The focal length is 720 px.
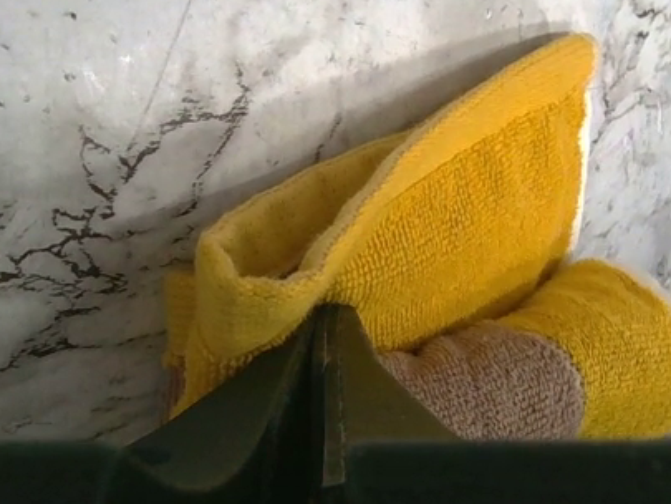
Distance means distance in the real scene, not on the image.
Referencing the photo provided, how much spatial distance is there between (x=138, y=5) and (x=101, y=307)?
50 mm

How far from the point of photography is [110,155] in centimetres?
11.1

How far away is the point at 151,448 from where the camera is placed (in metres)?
0.078

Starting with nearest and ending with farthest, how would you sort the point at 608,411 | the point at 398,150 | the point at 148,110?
the point at 148,110 < the point at 398,150 < the point at 608,411

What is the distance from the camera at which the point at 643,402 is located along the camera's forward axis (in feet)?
0.581

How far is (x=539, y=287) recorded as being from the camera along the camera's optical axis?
0.643 ft

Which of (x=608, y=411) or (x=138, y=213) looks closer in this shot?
(x=138, y=213)

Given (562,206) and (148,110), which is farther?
(562,206)

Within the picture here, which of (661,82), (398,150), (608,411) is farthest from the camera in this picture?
(661,82)

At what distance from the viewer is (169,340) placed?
13.1 cm

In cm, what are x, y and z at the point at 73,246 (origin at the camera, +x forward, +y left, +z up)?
(11.4, 4.1, 0.1)

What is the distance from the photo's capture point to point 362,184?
0.143 meters

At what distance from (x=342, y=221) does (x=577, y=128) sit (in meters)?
0.089

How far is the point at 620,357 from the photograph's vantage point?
17.3 cm

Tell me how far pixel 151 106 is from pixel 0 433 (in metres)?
0.059

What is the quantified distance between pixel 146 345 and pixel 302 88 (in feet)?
0.180

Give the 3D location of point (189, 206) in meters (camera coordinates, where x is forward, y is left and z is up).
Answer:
(0.126, 0.025, 0.008)

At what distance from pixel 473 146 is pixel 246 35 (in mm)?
61

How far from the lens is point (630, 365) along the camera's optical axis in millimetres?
174

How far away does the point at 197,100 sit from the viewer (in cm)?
11.8

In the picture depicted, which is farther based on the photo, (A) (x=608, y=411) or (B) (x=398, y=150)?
(A) (x=608, y=411)

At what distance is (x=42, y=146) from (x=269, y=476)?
0.198 ft

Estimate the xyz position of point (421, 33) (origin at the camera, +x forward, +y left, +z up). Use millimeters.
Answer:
(147, -18, 45)
